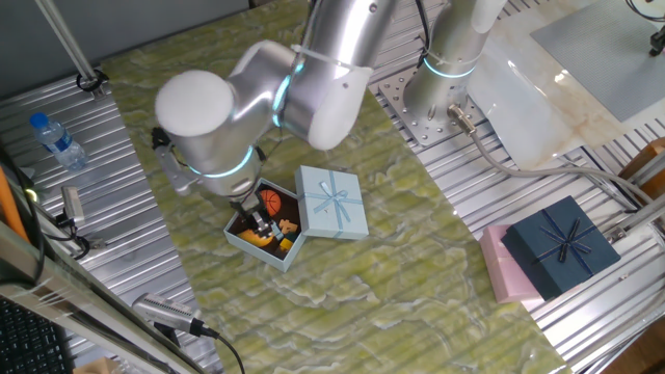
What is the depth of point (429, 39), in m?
1.055
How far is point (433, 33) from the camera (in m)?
1.029
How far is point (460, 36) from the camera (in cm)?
98.0
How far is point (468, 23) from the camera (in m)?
0.945
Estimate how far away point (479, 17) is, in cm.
91.5
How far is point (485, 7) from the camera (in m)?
0.888
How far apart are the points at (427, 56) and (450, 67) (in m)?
0.061
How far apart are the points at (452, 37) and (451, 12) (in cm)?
5.3
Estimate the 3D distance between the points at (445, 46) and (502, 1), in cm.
14.4
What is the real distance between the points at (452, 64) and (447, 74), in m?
0.032
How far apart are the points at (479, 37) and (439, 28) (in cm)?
8.6
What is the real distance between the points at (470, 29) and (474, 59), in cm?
10.8
